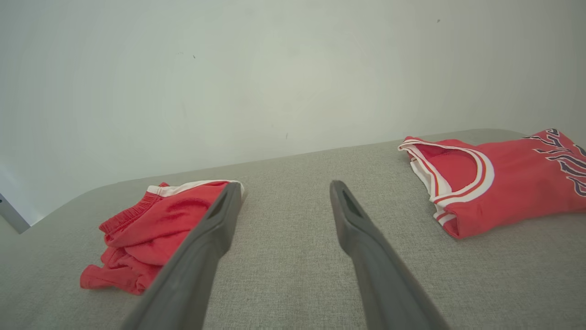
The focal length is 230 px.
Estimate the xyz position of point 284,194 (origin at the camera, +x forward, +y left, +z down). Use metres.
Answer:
(0.338, 0.015, 0.017)

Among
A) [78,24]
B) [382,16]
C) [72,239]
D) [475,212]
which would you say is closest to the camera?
[475,212]

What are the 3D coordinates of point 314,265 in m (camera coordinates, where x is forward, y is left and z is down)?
(0.225, -0.020, 0.083)

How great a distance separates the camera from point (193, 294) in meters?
0.063

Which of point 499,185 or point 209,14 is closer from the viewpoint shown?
point 499,185

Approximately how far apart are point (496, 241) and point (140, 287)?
0.354 m

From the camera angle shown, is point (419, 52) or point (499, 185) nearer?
point (499, 185)

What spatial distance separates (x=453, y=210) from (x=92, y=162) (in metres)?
1.027

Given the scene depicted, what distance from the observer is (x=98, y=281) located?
0.238 m

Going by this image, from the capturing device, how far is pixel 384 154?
0.398m

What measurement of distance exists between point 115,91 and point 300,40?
553 millimetres

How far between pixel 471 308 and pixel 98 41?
0.920 metres

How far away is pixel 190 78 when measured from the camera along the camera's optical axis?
0.595m

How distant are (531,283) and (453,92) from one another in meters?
0.510

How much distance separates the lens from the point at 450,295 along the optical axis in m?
0.178

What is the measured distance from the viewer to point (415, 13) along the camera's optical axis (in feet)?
1.559

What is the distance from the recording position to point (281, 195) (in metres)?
0.340

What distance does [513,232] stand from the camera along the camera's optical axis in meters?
0.210

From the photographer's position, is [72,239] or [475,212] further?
[72,239]

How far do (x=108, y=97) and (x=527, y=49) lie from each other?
1.090 metres

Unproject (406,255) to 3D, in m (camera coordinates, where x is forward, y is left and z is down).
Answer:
(0.215, -0.108, 0.070)

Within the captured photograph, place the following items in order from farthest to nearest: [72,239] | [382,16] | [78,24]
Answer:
[78,24] > [382,16] > [72,239]

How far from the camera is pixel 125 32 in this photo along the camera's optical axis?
562 mm
